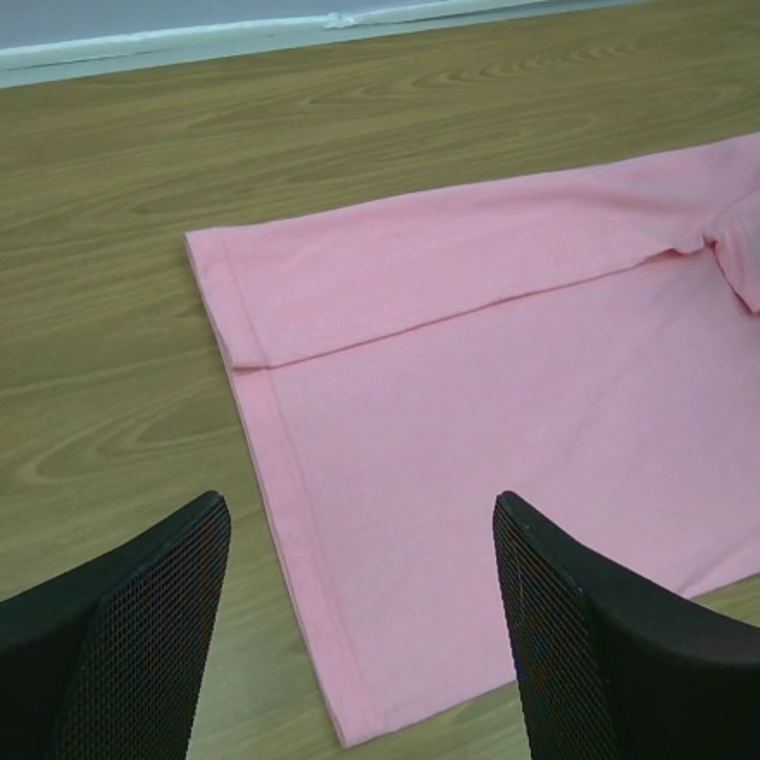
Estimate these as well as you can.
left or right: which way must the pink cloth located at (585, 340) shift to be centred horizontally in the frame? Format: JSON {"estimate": "left"}
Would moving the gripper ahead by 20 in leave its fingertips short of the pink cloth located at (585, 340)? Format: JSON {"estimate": false}
